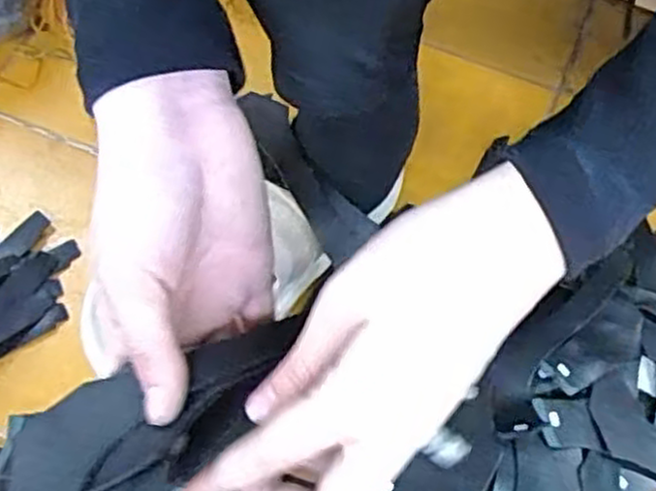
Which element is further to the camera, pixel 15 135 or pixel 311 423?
pixel 15 135

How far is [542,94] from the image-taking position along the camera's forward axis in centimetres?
60.7

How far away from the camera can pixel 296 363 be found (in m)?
0.27

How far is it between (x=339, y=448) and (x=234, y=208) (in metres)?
0.11

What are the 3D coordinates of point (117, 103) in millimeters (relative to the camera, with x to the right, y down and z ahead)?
(-80, -55, 302)

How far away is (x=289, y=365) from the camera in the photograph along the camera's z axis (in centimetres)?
27.4

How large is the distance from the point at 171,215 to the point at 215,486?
0.327ft

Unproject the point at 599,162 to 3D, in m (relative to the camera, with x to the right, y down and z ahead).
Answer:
(0.090, -0.027, 0.252)

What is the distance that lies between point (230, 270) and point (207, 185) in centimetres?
4.0

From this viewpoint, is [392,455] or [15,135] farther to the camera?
[15,135]

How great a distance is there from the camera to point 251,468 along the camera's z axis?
10.30 inches

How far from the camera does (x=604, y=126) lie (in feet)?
0.84

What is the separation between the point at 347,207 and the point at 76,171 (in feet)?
0.73

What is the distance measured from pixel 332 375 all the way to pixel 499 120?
39.4 cm

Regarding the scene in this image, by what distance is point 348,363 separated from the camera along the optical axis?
0.26 m

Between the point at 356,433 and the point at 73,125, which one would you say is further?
the point at 73,125

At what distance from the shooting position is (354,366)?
0.845ft

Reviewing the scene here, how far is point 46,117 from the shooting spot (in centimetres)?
58.6

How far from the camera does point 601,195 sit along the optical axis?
0.26m

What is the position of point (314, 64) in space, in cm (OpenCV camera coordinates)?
(-0.6, -8.6, 36.8)

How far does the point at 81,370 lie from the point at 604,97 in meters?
0.37
